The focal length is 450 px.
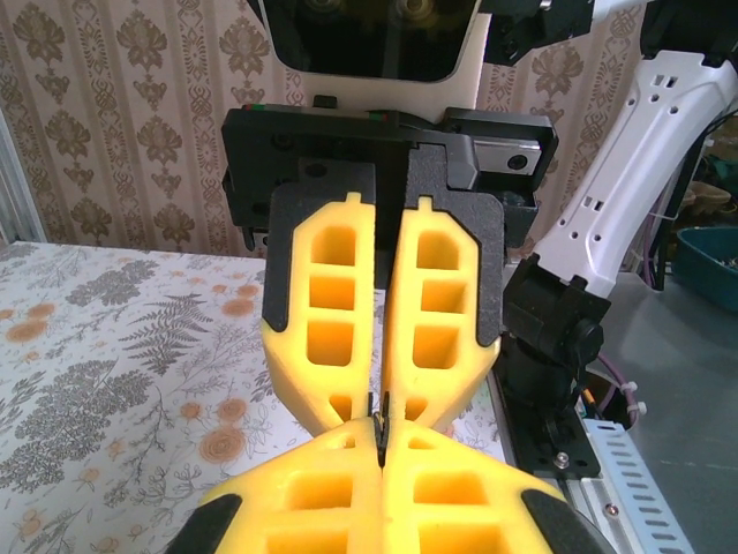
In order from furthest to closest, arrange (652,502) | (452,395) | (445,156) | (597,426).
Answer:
(597,426) > (652,502) > (445,156) > (452,395)

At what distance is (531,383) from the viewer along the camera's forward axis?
0.431m

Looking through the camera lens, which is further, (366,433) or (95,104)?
(95,104)

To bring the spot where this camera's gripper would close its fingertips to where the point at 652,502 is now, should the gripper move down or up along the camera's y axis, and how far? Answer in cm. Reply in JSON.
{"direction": "down", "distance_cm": 15.6}

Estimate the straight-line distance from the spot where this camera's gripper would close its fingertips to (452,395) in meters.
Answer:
0.019

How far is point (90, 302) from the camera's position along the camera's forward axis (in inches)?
22.68

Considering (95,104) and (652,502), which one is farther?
(95,104)

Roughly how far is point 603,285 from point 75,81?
28.87 inches

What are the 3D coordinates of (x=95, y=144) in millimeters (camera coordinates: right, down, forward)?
(-428, -204, 684)

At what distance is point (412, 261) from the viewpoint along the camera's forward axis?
11.0cm

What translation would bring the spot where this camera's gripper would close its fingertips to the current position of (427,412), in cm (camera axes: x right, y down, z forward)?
(1.0, -0.4, 0.6)

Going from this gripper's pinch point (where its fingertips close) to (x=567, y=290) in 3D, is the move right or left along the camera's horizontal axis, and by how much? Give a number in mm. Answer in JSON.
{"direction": "right", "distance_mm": 162}

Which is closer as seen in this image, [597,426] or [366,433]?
[366,433]

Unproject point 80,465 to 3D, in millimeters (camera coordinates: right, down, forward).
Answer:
(-247, 158, 374)

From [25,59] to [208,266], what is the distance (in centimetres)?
38.0

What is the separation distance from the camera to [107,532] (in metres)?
0.329

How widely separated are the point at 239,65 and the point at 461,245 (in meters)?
0.616

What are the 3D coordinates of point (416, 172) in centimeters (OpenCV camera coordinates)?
(1.2, -2.8, 11.9)

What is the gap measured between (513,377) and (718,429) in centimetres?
21.6

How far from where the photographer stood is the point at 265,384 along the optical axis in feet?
1.539

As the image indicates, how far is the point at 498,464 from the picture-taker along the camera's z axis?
0.234 feet

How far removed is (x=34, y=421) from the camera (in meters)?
0.410

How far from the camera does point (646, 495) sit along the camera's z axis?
38.0cm

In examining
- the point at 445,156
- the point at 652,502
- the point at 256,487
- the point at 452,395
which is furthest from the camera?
the point at 652,502

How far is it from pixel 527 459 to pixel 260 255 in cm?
52.9

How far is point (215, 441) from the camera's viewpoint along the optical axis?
0.404m

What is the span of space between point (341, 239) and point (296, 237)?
1.1 centimetres
